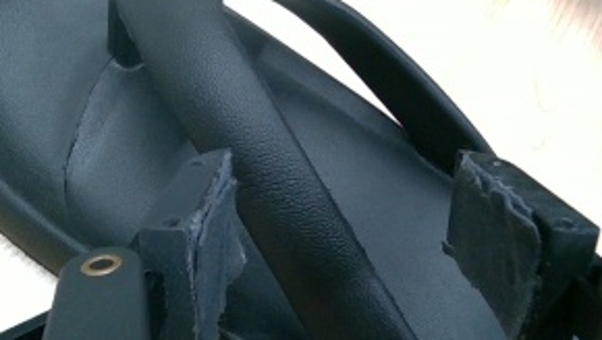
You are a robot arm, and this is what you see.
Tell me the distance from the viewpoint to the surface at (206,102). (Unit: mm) 115
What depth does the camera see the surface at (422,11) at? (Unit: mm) 249
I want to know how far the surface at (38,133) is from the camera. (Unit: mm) 139
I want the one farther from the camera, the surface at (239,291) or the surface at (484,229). surface at (239,291)
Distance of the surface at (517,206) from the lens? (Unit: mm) 80
